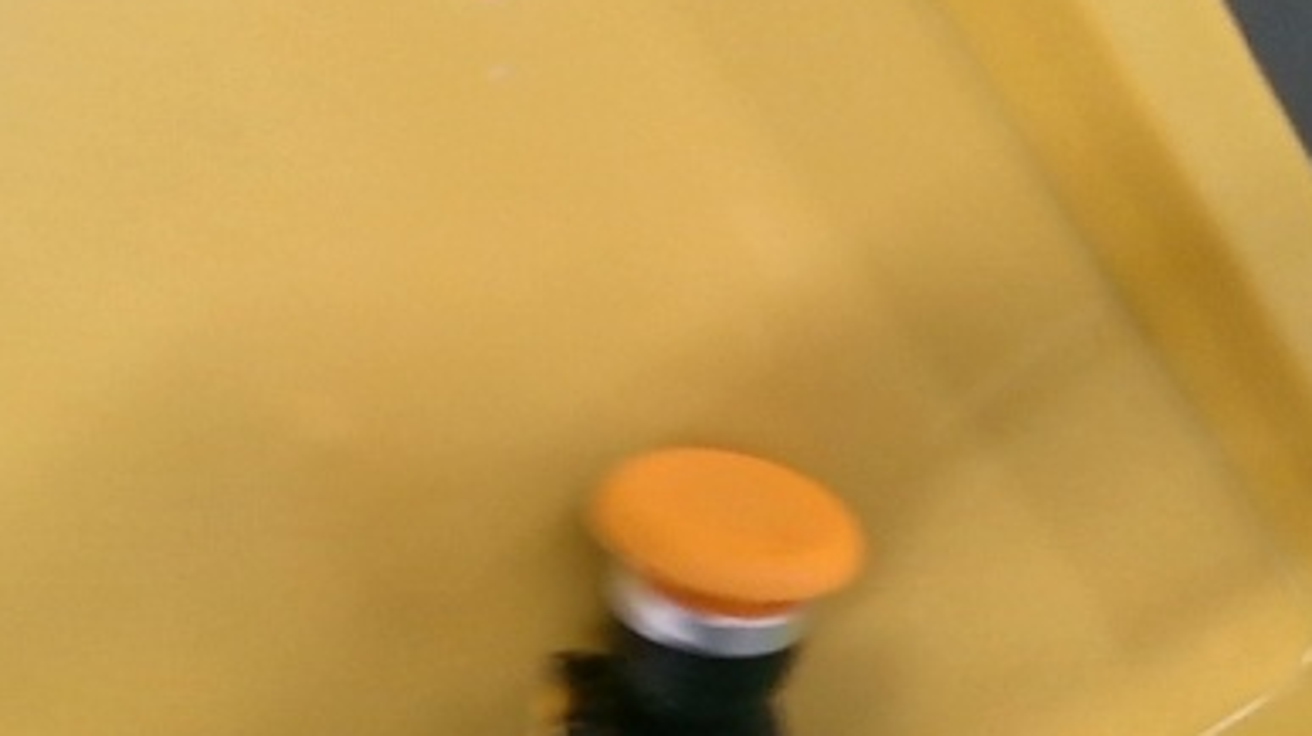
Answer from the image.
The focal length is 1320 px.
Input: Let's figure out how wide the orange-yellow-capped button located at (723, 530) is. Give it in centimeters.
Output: Around 3.9 centimeters
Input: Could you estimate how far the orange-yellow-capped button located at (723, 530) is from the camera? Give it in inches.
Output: Around 7.4 inches
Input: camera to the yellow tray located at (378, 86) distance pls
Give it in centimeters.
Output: Around 19.0 centimeters
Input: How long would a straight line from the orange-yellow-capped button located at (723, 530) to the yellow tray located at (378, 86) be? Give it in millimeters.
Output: Around 81 millimeters
